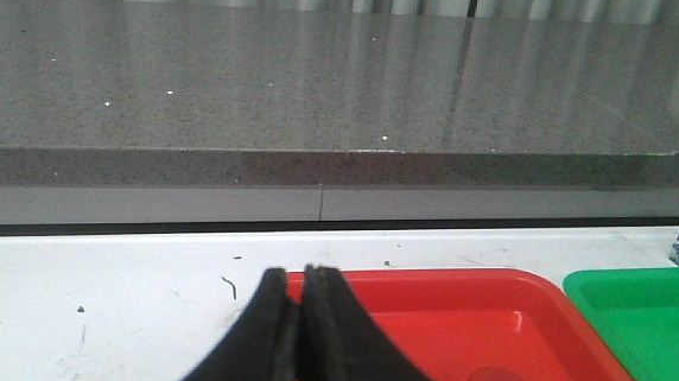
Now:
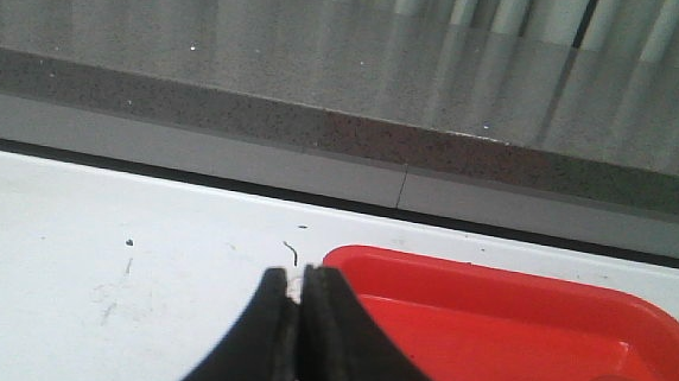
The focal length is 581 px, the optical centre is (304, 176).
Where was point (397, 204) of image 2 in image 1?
[319, 217]
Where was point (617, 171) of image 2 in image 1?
[500, 158]
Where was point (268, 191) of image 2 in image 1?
[200, 227]
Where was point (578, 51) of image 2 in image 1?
[473, 21]
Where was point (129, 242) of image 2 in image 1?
[80, 309]
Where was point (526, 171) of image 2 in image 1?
[424, 172]
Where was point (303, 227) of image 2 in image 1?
[237, 258]
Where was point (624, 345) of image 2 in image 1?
[519, 314]
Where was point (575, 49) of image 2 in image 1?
[470, 19]
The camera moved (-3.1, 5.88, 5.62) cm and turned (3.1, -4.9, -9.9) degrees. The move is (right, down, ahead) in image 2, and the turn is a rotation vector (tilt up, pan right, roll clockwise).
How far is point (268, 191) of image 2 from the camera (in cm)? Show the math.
Same point in image 1: (200, 227)
Lens distortion: small
Without the rotation = (200, 227) rotated by (-3.1, 4.9, 9.9) degrees = (240, 244)
Parallax in y = 244 - 191 = 53 px
Pixels from centre = 244 - 176 = 68 px
Depth = (focal length × move down - pixels from centre × move ahead) / parallax = (581 × 5.88 - 68 × 5.62) / 53 = (3416.28 - 382.16) / 53 = 3034.12 / 53 = 57.2 cm
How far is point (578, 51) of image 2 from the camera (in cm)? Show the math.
Same point in image 1: (473, 21)
Lens distortion: small
Without the rotation = (473, 21) rotated by (-3.1, 4.9, 9.9) degrees = (548, 86)
Parallax in y = 86 - 51 = 35 px
Pixels from centre = 86 - 176 = -90 px
Depth = (focal length × move down - pixels from centre × move ahead) / parallax = (581 × 5.88 - (-90) × 5.62) / 35 = (3416.28 - (-505.8)) / 35 = 3922.08 / 35 = 112.1 cm
